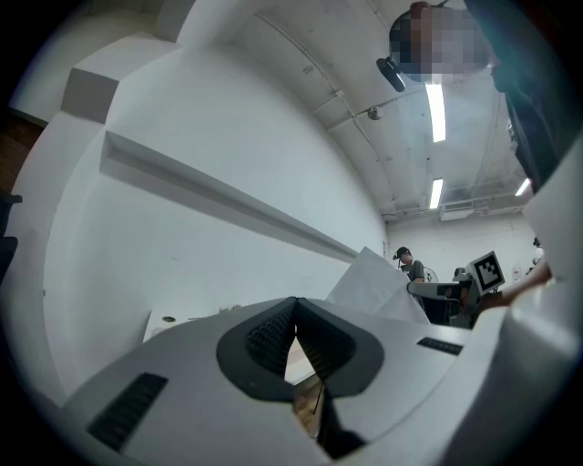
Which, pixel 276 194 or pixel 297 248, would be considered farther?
pixel 297 248

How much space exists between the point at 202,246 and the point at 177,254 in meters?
0.145

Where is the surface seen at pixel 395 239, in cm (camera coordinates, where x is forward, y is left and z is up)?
(404.6, -348.5, -27.9)

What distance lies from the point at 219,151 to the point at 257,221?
0.515 metres

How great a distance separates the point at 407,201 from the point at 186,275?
4.874 meters

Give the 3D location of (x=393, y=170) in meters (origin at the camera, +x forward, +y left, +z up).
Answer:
(2.479, -2.183, 1.341)

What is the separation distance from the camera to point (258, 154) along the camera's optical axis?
0.838 meters

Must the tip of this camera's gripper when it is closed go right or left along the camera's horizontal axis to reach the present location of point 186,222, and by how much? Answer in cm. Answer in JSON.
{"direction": "left", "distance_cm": 58.9}

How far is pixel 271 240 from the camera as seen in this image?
1.041 m

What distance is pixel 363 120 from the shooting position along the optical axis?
168.5 cm

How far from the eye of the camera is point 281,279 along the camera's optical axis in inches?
41.95

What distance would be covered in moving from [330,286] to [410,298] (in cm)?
148.5

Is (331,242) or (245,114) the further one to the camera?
(331,242)

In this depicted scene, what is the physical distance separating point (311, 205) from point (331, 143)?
128.5 centimetres

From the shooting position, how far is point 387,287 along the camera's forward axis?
0.247m

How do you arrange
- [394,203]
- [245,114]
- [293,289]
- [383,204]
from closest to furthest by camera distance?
[245,114]
[293,289]
[394,203]
[383,204]

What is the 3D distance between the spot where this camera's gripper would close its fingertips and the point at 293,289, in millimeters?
1130

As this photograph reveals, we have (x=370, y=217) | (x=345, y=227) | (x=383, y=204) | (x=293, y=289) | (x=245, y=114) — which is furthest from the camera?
(x=383, y=204)

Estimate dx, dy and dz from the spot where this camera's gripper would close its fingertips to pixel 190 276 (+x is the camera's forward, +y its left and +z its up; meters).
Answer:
(0.511, 0.560, -0.187)

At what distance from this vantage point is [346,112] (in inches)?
56.40

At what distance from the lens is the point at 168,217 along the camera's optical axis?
1.874 feet

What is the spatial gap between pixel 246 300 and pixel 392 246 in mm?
4906

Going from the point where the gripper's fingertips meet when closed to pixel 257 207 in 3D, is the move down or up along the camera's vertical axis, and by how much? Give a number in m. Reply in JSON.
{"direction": "up", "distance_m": 0.220}

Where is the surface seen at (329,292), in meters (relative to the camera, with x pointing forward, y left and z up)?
(1.548, -0.433, -0.737)

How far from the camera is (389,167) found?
8.001 ft

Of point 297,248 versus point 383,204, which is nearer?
point 297,248

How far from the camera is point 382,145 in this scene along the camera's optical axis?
6.613ft
